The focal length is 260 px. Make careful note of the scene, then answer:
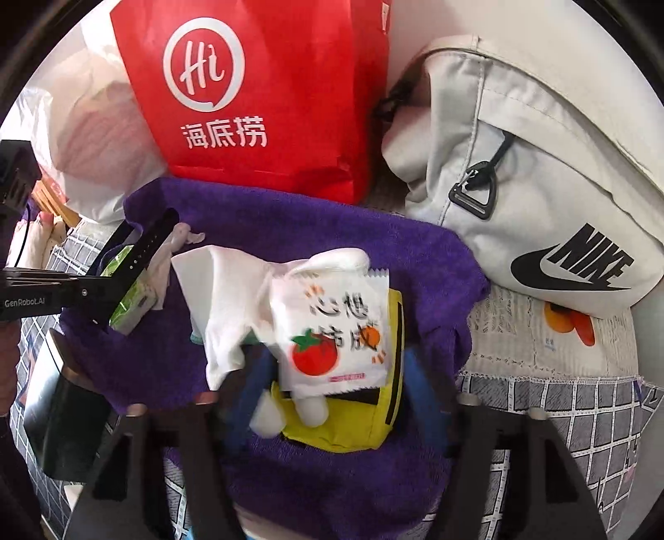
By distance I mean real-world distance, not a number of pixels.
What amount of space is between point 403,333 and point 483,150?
0.431 feet

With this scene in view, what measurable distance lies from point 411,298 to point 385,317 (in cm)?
4.1

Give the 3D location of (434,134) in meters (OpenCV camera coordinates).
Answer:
(0.067, -0.103, 0.146)

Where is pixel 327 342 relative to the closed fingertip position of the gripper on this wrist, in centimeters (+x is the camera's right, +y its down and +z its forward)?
(-0.6, -0.8, -1.0)

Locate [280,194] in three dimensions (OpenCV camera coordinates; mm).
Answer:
(-48, -75, 203)

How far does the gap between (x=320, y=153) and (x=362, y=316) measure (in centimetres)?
12.1

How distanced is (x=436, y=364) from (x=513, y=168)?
13.4cm

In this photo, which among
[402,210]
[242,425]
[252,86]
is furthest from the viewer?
[402,210]

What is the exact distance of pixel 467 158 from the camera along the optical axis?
5.65 inches

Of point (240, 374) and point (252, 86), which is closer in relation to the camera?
point (240, 374)

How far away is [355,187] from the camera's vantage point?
0.647 feet

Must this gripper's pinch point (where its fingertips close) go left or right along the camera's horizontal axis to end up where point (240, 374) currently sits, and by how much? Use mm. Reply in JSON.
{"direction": "left", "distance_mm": 37}

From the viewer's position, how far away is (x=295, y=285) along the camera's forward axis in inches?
5.21

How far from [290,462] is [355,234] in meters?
0.167

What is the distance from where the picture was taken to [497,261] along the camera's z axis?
16.8 centimetres

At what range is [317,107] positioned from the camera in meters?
0.139

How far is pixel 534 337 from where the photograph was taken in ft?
0.551

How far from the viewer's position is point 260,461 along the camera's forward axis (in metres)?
0.126

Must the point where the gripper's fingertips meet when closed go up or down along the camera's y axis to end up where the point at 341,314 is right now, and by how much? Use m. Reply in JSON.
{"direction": "up", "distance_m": 0.021}

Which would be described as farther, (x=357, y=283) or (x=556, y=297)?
(x=556, y=297)

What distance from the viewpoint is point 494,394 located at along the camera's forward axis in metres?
0.144

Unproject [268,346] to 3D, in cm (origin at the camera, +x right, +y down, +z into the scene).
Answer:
(-3.5, 3.2, 12.2)

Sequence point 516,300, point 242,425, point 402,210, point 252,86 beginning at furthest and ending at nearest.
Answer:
point 402,210
point 516,300
point 252,86
point 242,425

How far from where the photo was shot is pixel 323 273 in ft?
0.458

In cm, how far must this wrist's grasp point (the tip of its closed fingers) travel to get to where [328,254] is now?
5.5

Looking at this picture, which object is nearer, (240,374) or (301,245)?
(240,374)

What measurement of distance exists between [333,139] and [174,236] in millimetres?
167
